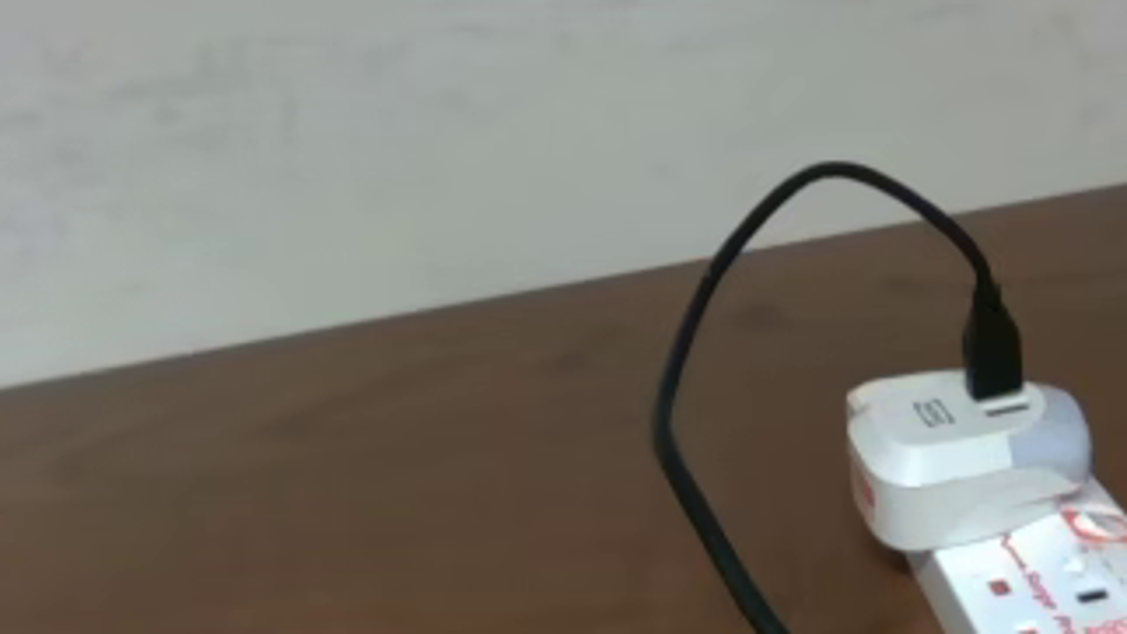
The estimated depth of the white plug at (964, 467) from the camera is 33.0 cm.
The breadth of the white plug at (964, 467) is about 6.9 cm.
